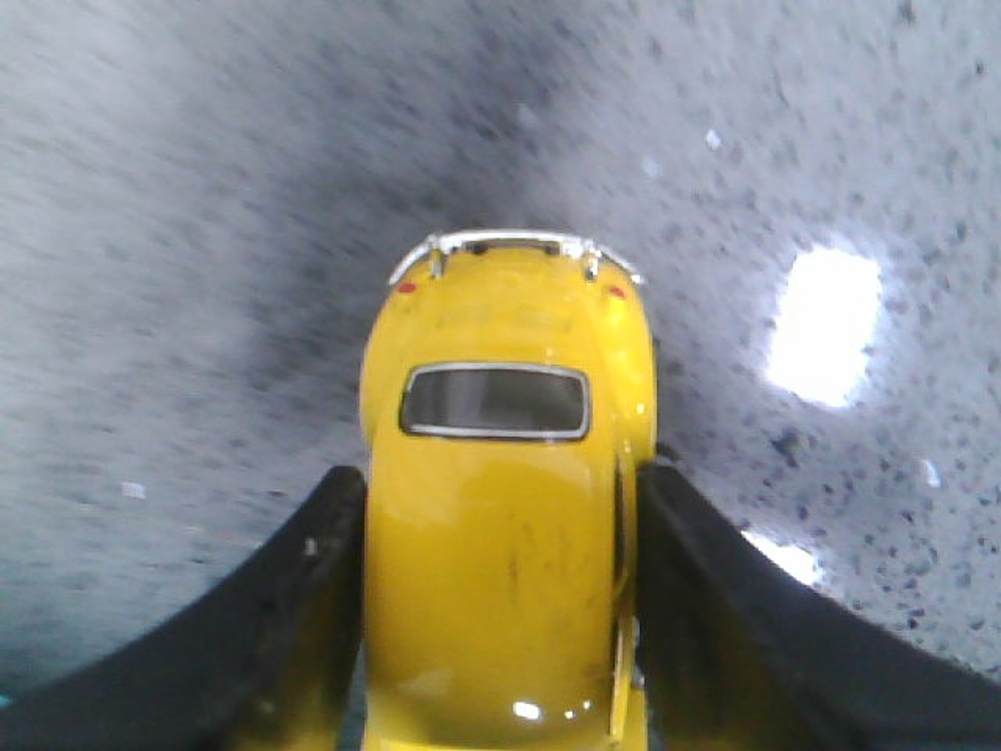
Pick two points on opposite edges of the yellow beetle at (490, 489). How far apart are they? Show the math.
Physical size ≈ 3.4 cm
Endpoints: (370, 490), (634, 489)
Apparent size = √((634 - 370)² + (490 - 489)²) = 264 px
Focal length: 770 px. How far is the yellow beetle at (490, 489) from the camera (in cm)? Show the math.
Depth = focal length × physical size / apparent size = 770 × 3.4 / 264 = 9.9 cm
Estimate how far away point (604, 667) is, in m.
0.083
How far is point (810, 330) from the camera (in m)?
0.140
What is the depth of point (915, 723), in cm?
5.5
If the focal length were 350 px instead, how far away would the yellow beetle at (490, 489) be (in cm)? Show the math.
Depth = focal length × physical size / apparent size = 350 × 3.4 / 264 = 4.5 cm
